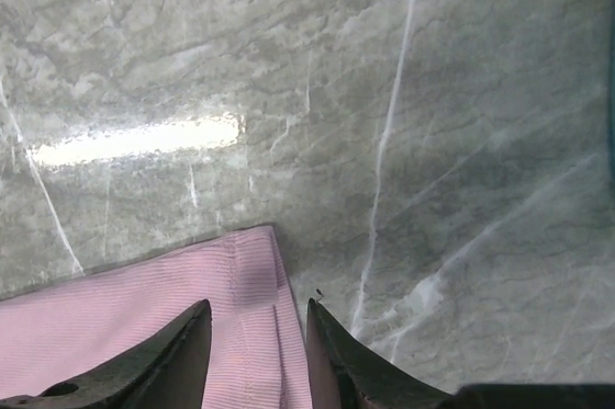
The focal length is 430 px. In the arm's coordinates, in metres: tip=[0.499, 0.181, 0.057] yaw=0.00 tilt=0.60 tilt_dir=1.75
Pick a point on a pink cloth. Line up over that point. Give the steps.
Pink cloth: at (15, 347)
Spot straight below the gripper: (271, 275)
Error right in the picture ≈ -0.129 m
Error up in the picture ≈ -0.044 m
Picture right, in the arm's axes = (cos(yaw), sin(yaw)) = (cos(0.00), sin(0.00)) = (1.000, 0.000)
Picture up, in the arm's axes = (-sin(yaw), cos(yaw)) = (0.000, 1.000)
Move = error right · picture right + error up · picture up = -0.129 · (1.000, 0.000) + (-0.044) · (0.000, 1.000) = (-0.129, -0.044) m
New position = tip + move = (0.499, 0.181) + (-0.129, -0.044) = (0.370, 0.137) m
Length of the move = √((-0.129)² + (-0.044)²) = 0.136 m
Already lined up (within 0.02 m)? 0.136 ≥ 0.02, so no
